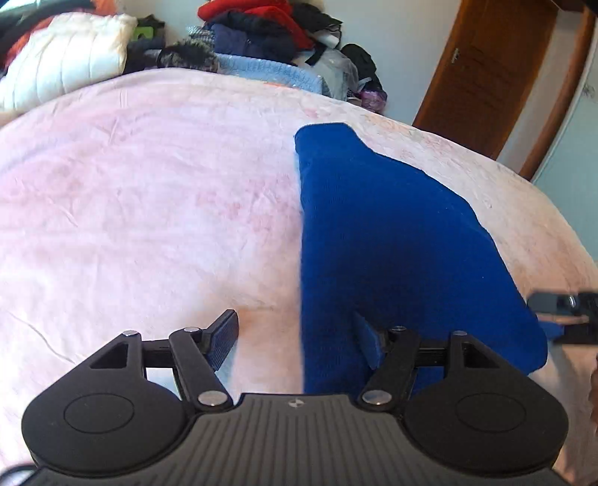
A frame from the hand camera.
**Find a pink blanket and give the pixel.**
column 130, row 206

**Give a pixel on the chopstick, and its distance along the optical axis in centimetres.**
Not visible

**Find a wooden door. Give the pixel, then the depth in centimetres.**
column 493, row 75, 148.7 centimeters

